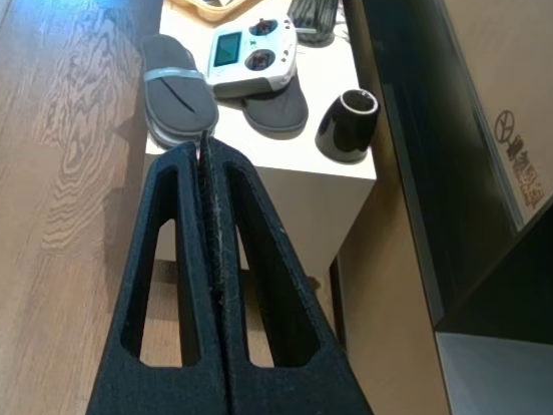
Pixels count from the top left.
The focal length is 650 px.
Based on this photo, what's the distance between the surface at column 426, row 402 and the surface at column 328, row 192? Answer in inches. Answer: approx. 14.2 inches
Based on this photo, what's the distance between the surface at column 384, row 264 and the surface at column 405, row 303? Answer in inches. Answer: approx. 4.6 inches
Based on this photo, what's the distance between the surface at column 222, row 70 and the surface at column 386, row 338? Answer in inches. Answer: approx. 20.9 inches
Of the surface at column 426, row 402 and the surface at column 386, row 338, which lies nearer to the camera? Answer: the surface at column 426, row 402
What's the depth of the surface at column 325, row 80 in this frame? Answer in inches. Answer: approx. 48.6 inches
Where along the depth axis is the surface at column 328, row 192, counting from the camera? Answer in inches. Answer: approx. 44.4 inches
